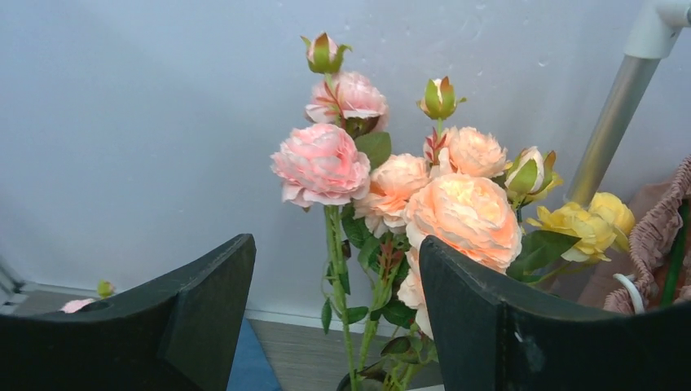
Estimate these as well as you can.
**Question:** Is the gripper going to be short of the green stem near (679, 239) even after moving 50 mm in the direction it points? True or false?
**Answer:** True.

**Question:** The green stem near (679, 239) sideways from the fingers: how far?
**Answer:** 29.5 cm to the right.

